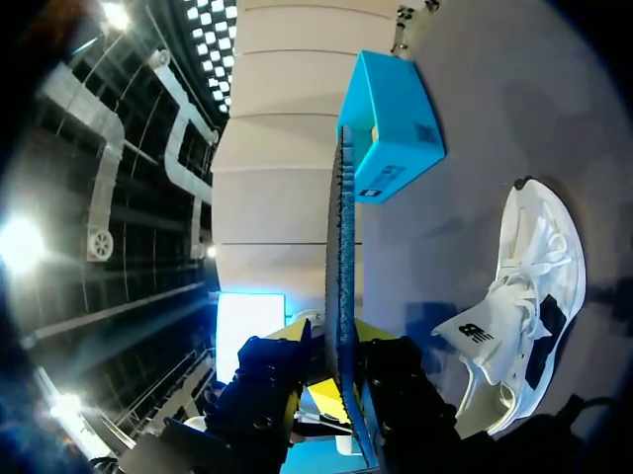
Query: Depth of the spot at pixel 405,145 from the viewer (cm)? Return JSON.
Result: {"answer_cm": 31.3}
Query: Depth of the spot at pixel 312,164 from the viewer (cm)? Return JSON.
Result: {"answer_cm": 170.3}
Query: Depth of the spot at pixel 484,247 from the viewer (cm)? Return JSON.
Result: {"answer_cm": 25.0}
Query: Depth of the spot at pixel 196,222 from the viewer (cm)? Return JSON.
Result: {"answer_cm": 512.8}
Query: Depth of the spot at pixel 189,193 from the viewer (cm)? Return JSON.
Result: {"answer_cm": 472.2}
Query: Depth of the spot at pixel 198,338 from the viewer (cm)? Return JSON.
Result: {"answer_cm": 502.2}
